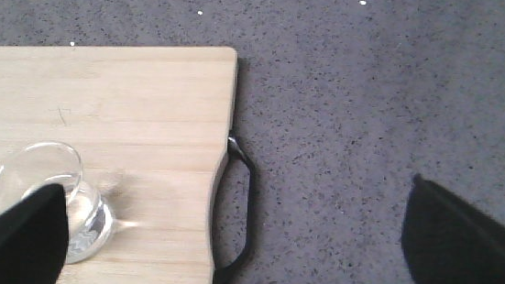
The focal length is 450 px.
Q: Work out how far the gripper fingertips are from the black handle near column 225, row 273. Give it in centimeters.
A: approx. 15.8 cm
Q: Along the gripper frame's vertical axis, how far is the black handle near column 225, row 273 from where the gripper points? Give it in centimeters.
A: down by 11.6 cm
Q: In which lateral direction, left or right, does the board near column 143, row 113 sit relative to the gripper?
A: left
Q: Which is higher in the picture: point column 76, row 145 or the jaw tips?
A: point column 76, row 145
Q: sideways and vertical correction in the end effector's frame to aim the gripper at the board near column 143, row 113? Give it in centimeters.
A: left by 7.1 cm, then down by 5.9 cm
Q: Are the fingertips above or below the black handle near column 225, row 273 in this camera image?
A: above
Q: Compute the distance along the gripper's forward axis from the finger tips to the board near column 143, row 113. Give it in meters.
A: approx. 0.206 m
